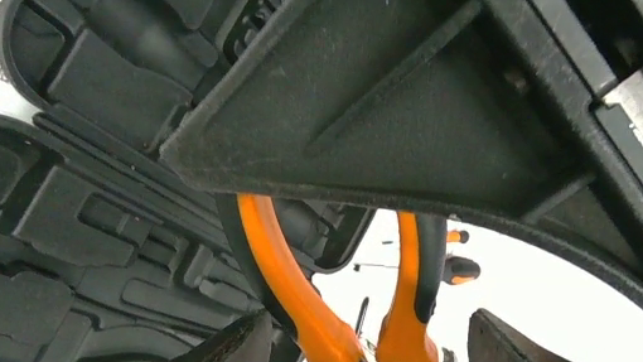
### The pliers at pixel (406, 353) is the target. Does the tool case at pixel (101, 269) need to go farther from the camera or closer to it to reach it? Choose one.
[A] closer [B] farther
[A]

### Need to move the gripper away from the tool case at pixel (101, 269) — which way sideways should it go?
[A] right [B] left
[A]

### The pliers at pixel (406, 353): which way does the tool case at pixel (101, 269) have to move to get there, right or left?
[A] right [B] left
[A]

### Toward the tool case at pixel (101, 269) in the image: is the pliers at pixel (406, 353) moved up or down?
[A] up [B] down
[A]

